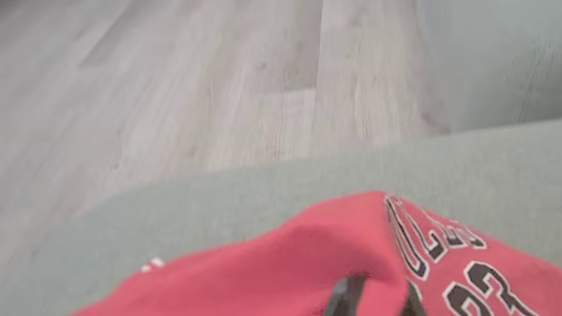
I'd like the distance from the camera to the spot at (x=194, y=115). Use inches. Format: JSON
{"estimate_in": 46.9}
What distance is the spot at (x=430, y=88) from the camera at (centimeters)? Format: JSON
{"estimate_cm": 105.1}
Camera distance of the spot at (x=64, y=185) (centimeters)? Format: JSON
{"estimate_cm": 108.5}
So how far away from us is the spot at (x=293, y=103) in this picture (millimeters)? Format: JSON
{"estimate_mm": 1130}
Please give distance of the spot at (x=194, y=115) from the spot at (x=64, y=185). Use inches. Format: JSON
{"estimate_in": 12.4}
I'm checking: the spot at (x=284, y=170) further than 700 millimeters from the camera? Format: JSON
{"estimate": false}
